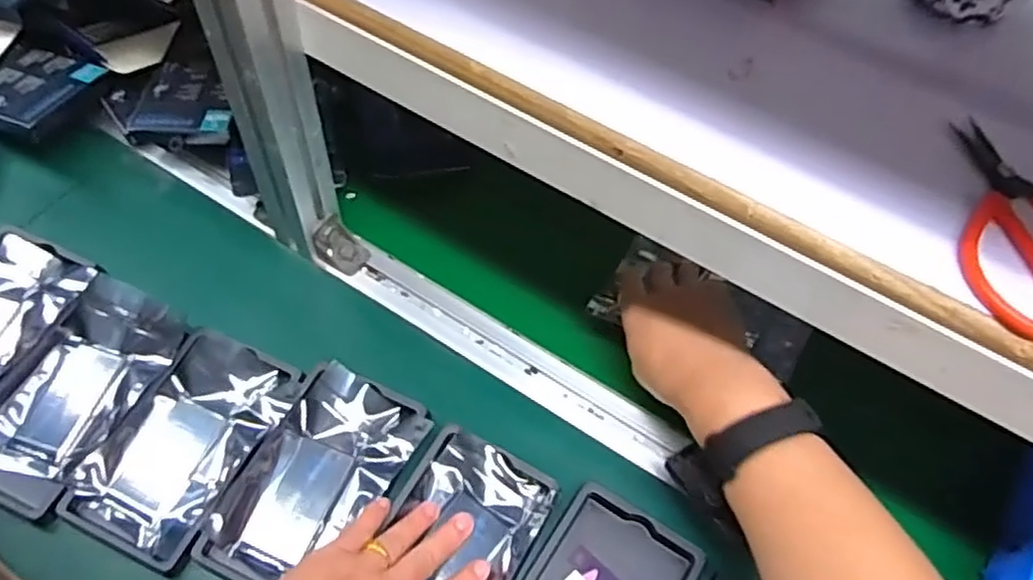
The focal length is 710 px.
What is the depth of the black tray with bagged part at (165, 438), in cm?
49.2
